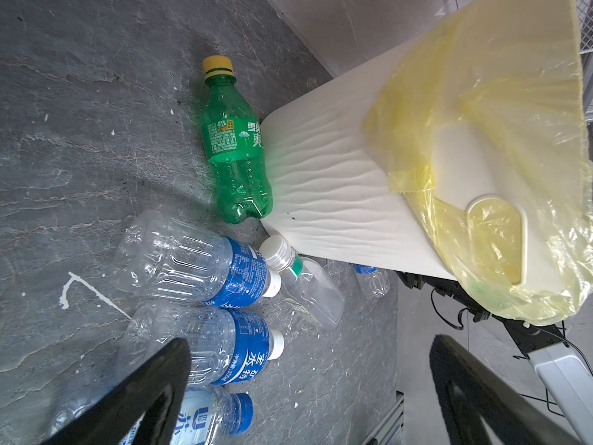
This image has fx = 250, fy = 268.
[INFO] TCP correction for the green bottle located at 229,119: left 8 cm, up 5 cm
[INFO] the yellow cap located at 217,63 lateral side relative to the gripper: left
[INFO] the blue label located at 251,349 distance from fingertips: 18 cm
[INFO] fingertip plane to the green bottle located at 229,119: 20 cm
[INFO] the yellow cap located at 217,63 axial distance ahead of gripper: 23 cm
